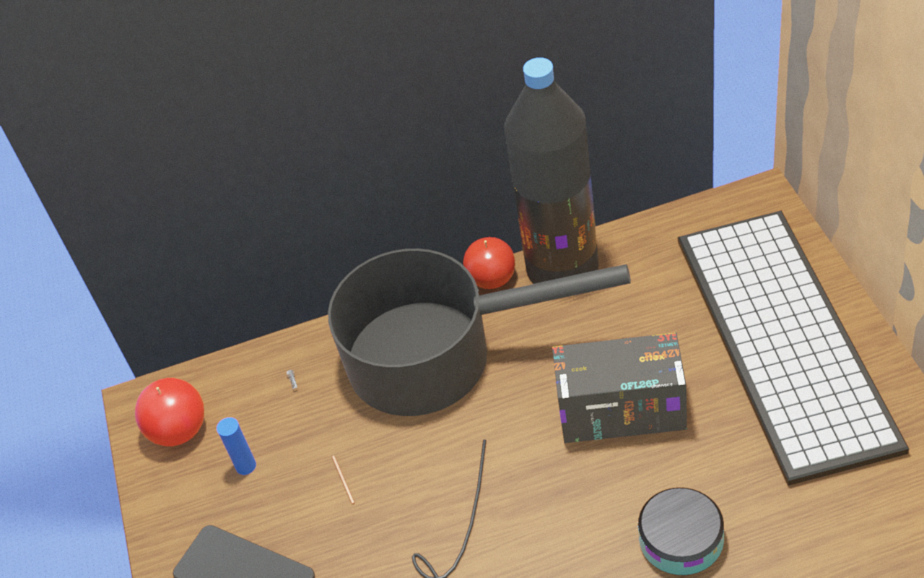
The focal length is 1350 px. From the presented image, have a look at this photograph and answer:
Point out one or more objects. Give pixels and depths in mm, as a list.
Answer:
- box (621, 387): 1394 mm
- can (681, 531): 1333 mm

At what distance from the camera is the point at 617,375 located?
4.608 feet

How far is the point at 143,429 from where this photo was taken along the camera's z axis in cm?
149.4

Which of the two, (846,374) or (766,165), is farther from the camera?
(766,165)

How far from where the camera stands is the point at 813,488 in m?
1.384

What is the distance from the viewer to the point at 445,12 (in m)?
1.653

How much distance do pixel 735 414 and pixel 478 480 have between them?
0.286 meters

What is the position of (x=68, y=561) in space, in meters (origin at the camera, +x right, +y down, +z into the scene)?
(-0.661, 0.459, 2.267)

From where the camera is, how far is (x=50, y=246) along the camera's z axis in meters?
2.768

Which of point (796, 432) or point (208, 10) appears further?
point (208, 10)

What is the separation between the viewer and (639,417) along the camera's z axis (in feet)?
4.686

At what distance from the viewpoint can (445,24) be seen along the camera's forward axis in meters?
1.666

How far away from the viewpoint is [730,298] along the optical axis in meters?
1.537

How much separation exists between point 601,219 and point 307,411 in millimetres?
656

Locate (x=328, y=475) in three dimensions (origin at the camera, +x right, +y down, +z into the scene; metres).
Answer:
(-0.147, 0.204, 1.476)

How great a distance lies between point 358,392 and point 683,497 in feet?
1.288

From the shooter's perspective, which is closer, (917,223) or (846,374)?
(917,223)

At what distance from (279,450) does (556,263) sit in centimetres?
38.1
